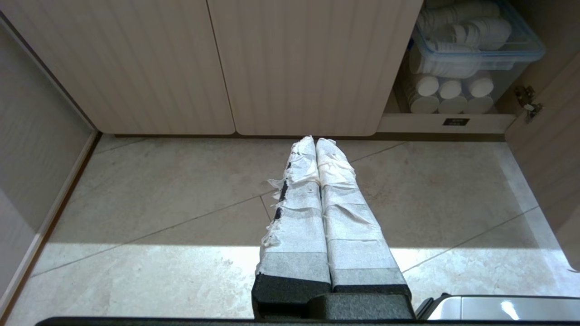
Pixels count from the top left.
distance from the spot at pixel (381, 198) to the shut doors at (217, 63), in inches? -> About 22.7in.
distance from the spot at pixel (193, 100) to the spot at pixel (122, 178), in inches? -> About 13.3in.
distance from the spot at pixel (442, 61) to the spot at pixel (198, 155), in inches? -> About 29.7in.
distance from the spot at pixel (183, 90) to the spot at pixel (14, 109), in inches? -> About 15.2in.
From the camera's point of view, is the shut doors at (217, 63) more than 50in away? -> No.
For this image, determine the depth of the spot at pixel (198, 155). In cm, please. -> About 94.6cm.
